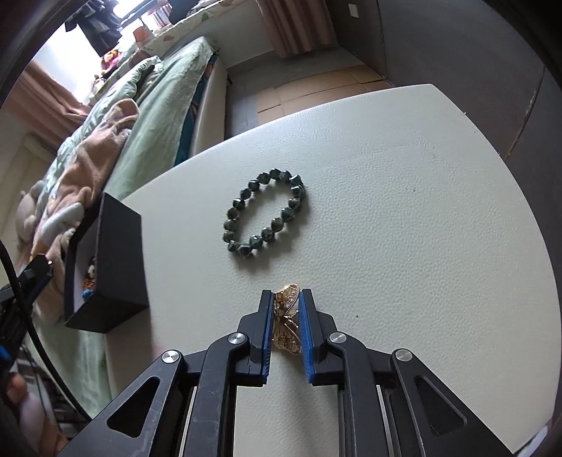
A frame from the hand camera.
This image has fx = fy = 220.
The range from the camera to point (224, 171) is 0.187 m.
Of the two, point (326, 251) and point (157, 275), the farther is point (157, 275).
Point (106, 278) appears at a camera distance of 0.127 m.
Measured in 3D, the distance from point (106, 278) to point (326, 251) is 0.169 m.
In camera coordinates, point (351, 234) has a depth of 0.130 m.
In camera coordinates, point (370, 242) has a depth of 0.124 m.
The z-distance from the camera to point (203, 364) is 0.061 m.
